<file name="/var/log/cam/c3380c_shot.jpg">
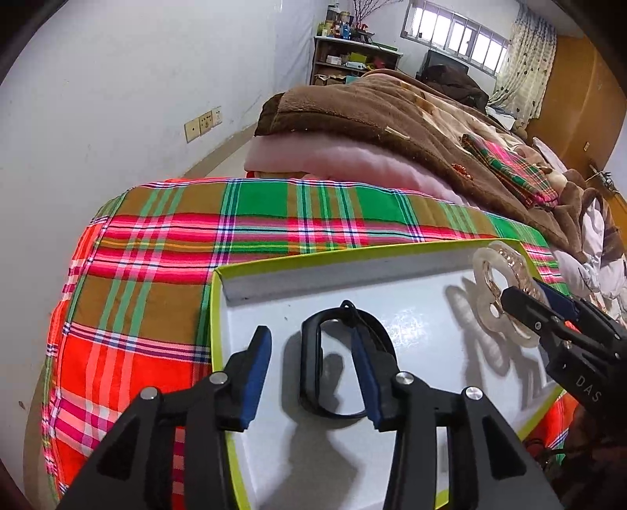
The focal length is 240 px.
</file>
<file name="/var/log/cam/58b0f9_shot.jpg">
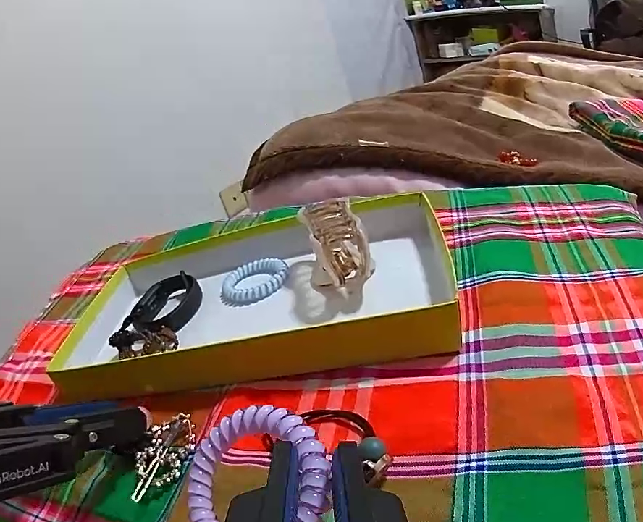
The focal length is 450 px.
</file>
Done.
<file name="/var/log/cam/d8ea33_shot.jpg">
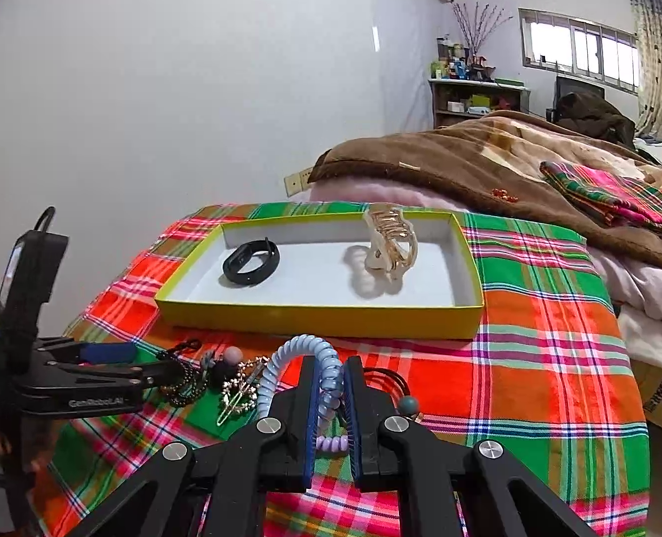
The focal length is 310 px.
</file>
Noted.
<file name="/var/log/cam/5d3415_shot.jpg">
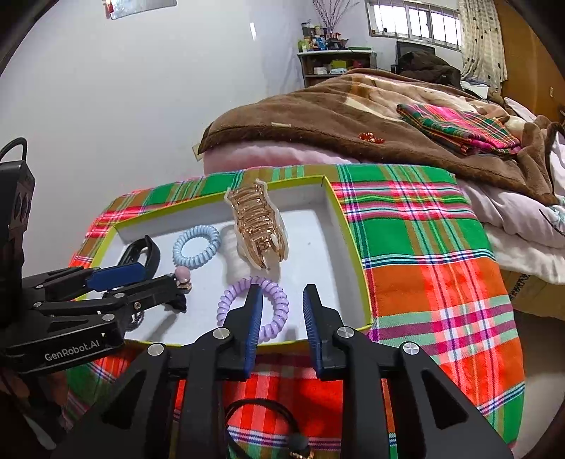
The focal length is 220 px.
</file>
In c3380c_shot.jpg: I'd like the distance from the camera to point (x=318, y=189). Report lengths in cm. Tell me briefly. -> Along the camera's viewing axis, point (x=318, y=189) is 21.7 centimetres out.
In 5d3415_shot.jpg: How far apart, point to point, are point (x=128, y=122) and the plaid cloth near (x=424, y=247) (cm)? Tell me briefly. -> Point (x=128, y=122) and the plaid cloth near (x=424, y=247) sit about 107.9 centimetres from each other.
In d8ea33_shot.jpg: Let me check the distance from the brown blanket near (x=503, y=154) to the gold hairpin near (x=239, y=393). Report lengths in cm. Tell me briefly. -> The brown blanket near (x=503, y=154) and the gold hairpin near (x=239, y=393) are 76.5 centimetres apart.
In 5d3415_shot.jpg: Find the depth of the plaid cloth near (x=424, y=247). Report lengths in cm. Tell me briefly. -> The plaid cloth near (x=424, y=247) is at a depth of 16.3 centimetres.
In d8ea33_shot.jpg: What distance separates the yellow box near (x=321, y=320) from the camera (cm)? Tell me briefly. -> In camera coordinates, the yellow box near (x=321, y=320) has a depth of 21.9 centimetres.
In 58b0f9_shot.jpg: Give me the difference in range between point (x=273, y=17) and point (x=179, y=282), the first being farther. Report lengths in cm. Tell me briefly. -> How much farther point (x=273, y=17) is than point (x=179, y=282) from the camera: 105.4 centimetres.
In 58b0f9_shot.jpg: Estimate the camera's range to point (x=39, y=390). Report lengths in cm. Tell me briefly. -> Point (x=39, y=390) appears at a camera distance of 30.3 centimetres.
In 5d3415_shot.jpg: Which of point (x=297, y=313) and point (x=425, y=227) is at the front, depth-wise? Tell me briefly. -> Out of point (x=297, y=313) and point (x=425, y=227), closest to the camera is point (x=297, y=313).
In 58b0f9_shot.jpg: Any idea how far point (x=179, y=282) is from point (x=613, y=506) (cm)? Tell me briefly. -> As the crow flies, point (x=179, y=282) to point (x=613, y=506) is 34.6 centimetres.
